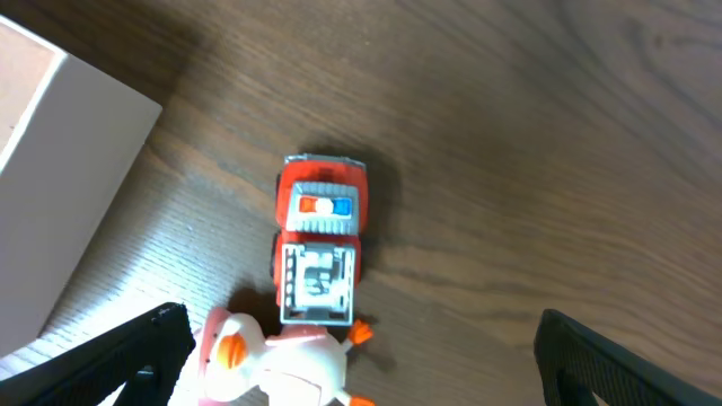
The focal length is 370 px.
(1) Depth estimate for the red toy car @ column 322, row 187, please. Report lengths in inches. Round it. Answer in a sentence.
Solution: The red toy car @ column 322, row 187 has a depth from the camera of 8 in.
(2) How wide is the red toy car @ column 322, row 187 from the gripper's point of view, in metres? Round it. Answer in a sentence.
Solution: The physical width of the red toy car @ column 322, row 187 comes out to 0.05 m.
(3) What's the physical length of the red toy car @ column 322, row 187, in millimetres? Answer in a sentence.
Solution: The length of the red toy car @ column 322, row 187 is about 102 mm.
